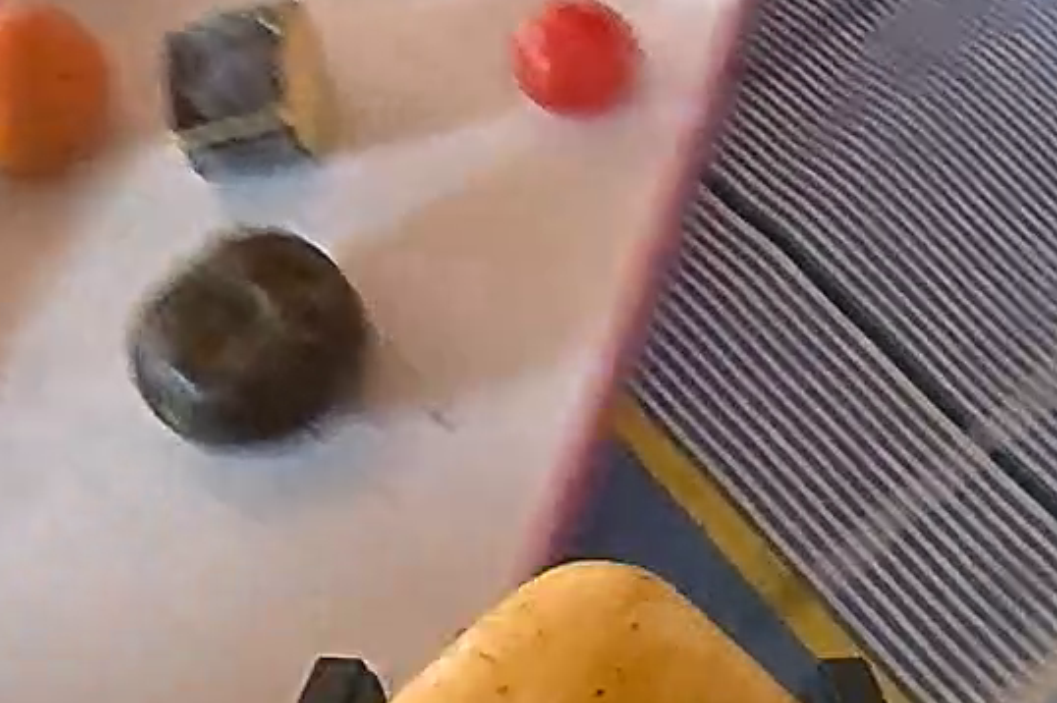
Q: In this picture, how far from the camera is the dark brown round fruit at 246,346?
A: 20.3 centimetres
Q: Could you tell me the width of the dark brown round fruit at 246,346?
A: 4.2 centimetres
